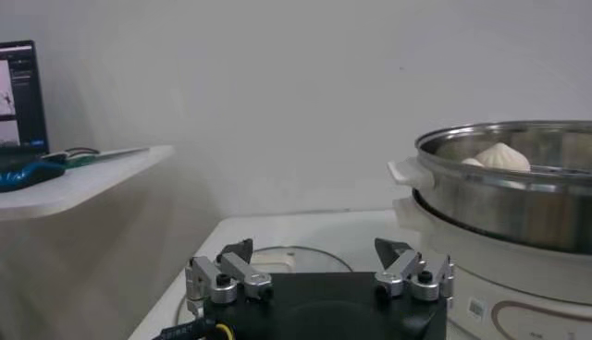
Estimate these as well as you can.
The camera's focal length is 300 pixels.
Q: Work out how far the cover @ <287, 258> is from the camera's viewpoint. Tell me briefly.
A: 18.2 inches.
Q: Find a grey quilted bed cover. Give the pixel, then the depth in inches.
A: There isn't a grey quilted bed cover in this view.
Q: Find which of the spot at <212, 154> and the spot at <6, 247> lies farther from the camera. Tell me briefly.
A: The spot at <6, 247> lies farther out.
